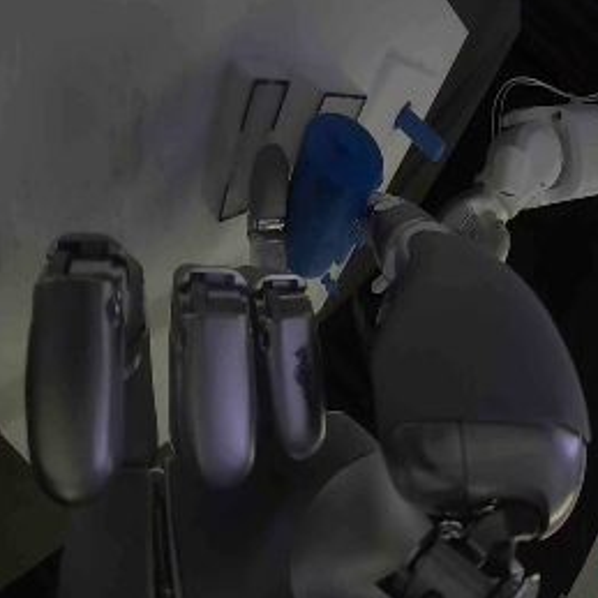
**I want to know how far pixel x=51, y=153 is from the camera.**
Roughly 69 mm.

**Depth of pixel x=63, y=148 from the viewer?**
That's 71 mm.

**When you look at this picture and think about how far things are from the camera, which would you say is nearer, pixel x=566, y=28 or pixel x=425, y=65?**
Pixel x=425, y=65, I think.

